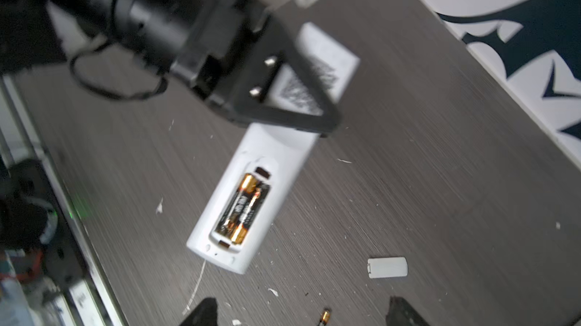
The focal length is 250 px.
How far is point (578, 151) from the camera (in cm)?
44.6
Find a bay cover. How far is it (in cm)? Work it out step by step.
Position in the image: (387, 267)
Endpoints: (367, 268), (407, 266)
Size in the image = √((407 − 367)² + (268 − 266)²) = 40 px
Actual size ≈ 6.2 cm
Depth = focal length × actual size / size in the image = 250 × 6.2 / 40 = 38.8 cm
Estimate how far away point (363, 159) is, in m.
0.409
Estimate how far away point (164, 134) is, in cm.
40.1
